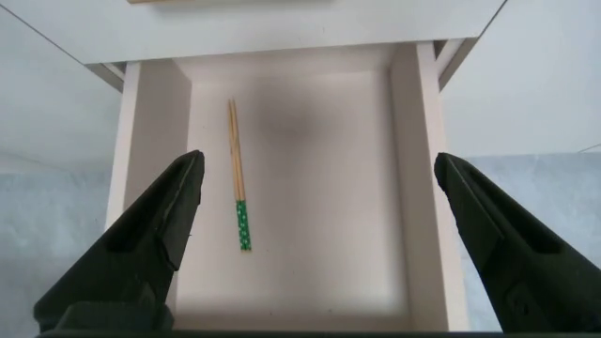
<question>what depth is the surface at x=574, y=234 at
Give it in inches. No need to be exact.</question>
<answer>~31 in.</answer>
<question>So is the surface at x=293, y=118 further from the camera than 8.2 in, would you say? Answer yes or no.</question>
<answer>Yes.</answer>
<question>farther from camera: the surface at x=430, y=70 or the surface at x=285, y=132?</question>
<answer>The surface at x=285, y=132.</answer>
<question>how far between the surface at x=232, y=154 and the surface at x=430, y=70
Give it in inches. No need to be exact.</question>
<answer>~12 in.</answer>
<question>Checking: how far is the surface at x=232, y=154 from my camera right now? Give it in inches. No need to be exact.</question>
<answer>~19 in.</answer>
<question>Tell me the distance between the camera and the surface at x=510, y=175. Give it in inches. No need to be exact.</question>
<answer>~32 in.</answer>
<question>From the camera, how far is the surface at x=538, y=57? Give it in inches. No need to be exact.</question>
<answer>~13 in.</answer>
